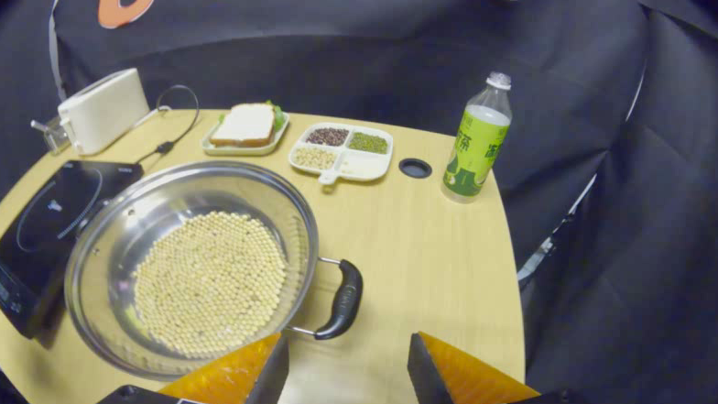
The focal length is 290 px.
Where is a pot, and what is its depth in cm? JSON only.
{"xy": [208, 186], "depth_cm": 32.4}
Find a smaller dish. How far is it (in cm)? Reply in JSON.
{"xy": [326, 157], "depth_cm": 46.5}
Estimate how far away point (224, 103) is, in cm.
69.0
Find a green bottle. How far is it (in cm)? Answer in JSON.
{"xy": [484, 122], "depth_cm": 31.4}
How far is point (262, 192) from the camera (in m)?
0.32
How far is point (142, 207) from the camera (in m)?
0.29
